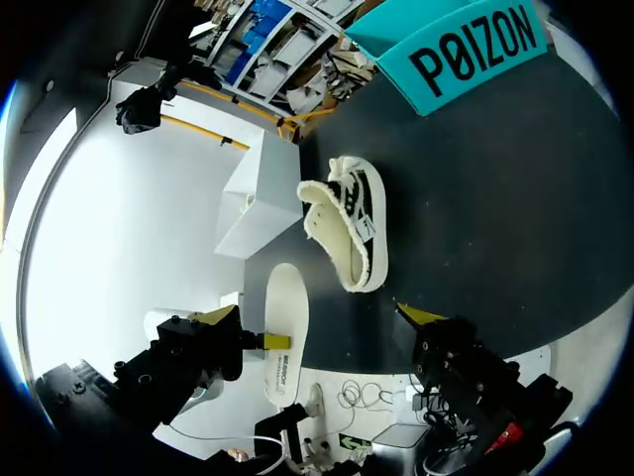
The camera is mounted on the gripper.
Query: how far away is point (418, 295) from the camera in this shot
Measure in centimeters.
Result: Estimated at 27.2 cm.
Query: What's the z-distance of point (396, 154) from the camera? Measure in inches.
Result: It's 14.1 in away.
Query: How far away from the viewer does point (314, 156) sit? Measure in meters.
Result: I'd say 0.581 m.
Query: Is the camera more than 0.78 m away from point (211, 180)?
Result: yes
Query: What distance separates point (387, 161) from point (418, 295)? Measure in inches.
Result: I'd say 9.9 in.
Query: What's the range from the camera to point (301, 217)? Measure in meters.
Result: Depth: 0.555 m.
